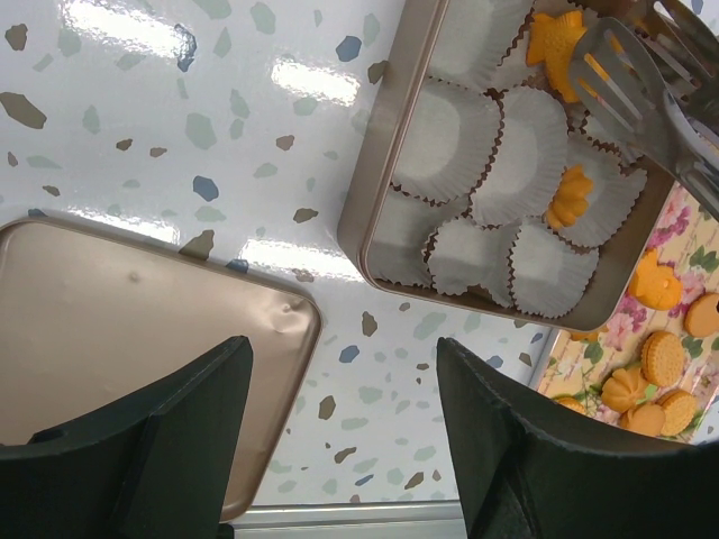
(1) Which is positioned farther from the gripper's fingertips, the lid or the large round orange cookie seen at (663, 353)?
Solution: the large round orange cookie
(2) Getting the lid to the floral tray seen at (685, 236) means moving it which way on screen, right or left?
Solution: right
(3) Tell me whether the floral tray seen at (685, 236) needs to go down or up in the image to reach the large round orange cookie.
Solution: down
